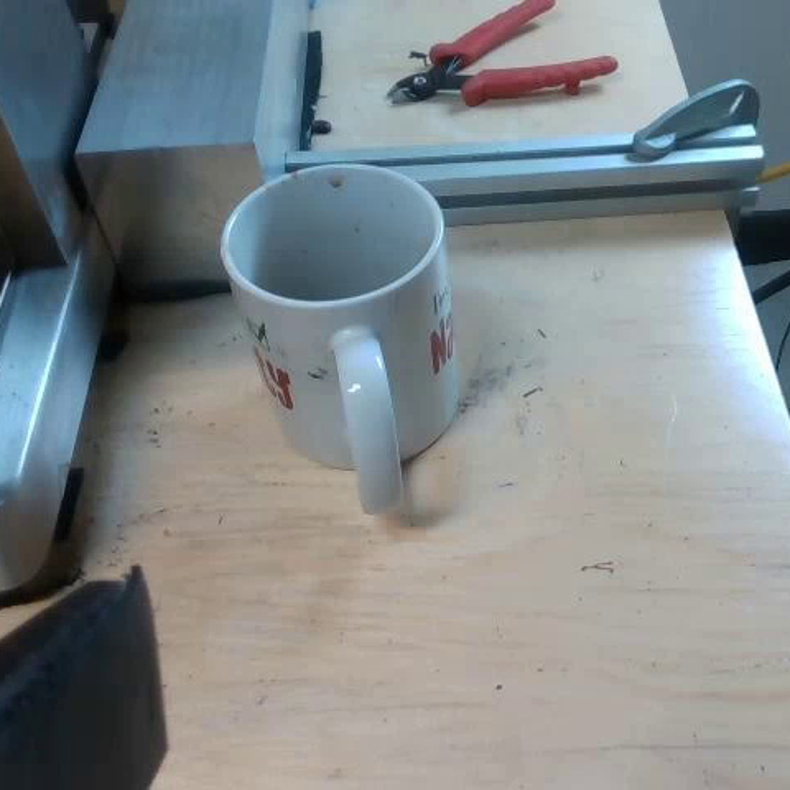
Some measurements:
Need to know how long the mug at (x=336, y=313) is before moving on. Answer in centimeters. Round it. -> 12 centimeters.
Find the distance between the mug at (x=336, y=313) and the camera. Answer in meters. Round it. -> 0.36 meters.
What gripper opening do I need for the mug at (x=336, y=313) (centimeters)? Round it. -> 8 centimeters.
